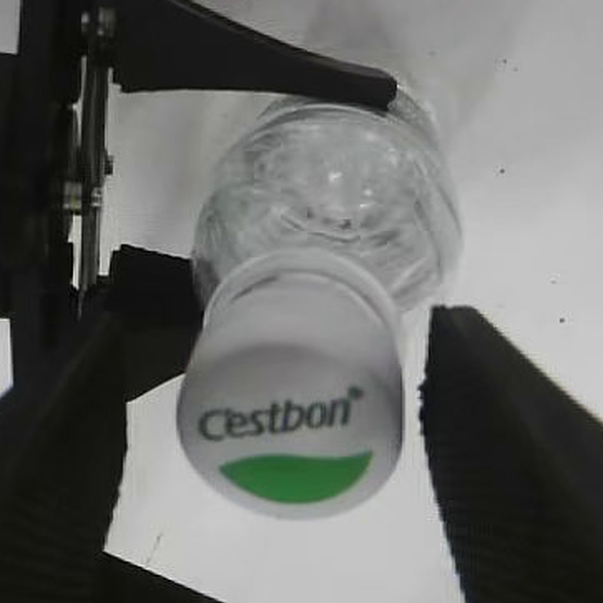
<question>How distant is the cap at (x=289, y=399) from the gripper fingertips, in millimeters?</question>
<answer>14mm</answer>
